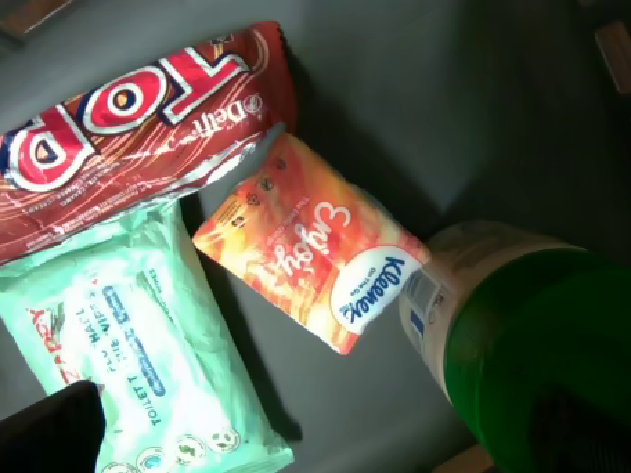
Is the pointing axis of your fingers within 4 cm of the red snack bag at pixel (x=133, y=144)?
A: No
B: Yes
A
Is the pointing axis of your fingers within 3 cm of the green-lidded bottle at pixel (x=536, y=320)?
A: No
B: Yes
A
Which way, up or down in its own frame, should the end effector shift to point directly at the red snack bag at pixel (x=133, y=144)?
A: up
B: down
A
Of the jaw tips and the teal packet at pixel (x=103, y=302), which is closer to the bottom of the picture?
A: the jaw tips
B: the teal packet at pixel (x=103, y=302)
A
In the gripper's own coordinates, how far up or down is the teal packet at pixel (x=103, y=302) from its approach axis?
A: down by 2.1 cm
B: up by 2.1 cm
A
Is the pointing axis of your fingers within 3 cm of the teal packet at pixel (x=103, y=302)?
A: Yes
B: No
B
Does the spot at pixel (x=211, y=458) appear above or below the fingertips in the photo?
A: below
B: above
A
